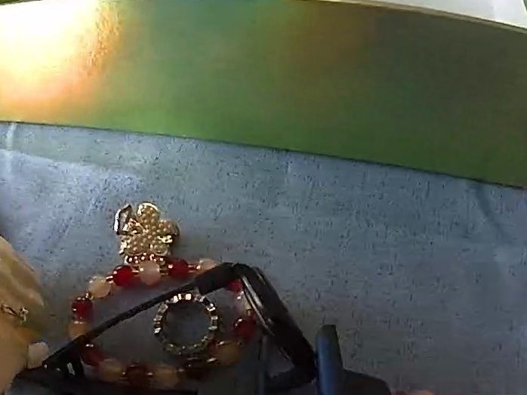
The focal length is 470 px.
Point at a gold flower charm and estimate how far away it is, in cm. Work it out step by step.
Location: (144, 234)
Endpoints: (142, 203), (152, 259)
Span in pixels = √((152 - 142)² + (259 - 203)²) = 57 px
Real span ≈ 2.0 cm
Distance = focal length × real span / span in pixels = 470 × 2.0 / 57 = 16.5 cm
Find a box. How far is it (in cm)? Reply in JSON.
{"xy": [387, 13], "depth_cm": 12.4}
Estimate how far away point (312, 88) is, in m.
0.16
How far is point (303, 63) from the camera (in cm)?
14.8
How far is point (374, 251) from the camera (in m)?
0.16
